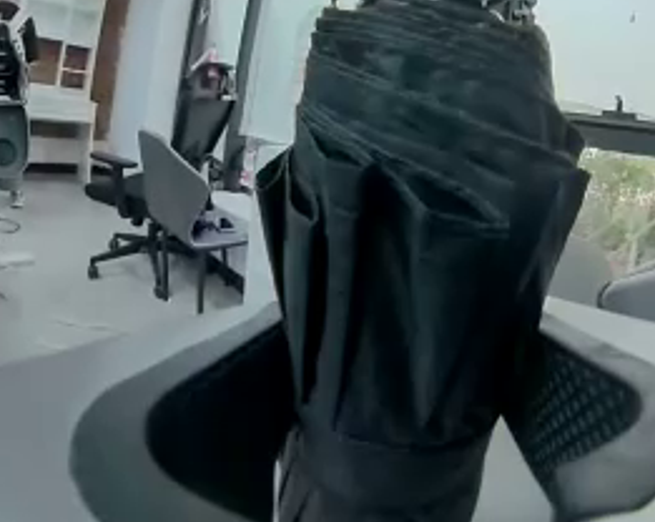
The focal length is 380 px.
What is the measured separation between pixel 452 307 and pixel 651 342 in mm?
47

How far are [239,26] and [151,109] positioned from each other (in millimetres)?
1008

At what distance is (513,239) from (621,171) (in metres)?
1.354

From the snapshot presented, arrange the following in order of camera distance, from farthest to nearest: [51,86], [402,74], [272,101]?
[51,86] > [272,101] > [402,74]

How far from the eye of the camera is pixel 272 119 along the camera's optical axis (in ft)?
7.164

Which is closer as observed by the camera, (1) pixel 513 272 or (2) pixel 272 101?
(1) pixel 513 272

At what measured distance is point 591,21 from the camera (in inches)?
35.12

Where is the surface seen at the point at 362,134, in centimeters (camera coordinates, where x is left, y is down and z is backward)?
(-0.6, -2.2, -6.4)

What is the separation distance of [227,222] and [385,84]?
169.5 centimetres

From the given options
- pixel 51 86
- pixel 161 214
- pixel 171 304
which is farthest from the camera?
pixel 51 86

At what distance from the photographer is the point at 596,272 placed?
2.352ft

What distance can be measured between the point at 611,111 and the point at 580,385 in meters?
1.320

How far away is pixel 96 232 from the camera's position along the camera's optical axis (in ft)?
7.713

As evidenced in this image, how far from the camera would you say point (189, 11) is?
8.581 ft

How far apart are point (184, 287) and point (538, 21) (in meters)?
2.007

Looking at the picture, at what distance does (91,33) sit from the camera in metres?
2.860

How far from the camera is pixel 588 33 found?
0.914m

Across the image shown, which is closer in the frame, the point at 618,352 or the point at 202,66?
the point at 618,352

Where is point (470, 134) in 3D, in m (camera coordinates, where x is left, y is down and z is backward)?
(-0.024, -0.021, -0.059)

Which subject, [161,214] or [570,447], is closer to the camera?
[570,447]

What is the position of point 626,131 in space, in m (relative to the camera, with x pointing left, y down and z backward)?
(-0.946, -0.345, -0.934)

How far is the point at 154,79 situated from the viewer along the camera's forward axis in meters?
2.696

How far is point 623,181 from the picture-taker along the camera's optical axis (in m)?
1.025
